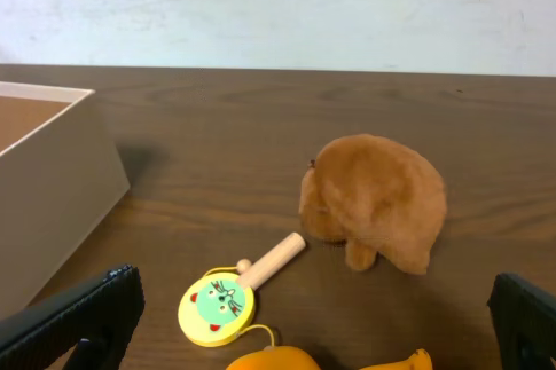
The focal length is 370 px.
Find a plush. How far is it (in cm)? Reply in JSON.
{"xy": [374, 197], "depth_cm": 24.5}
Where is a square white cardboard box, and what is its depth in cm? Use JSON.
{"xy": [39, 181], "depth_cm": 25.1}
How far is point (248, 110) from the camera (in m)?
0.480
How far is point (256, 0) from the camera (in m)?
0.537
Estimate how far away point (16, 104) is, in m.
0.316
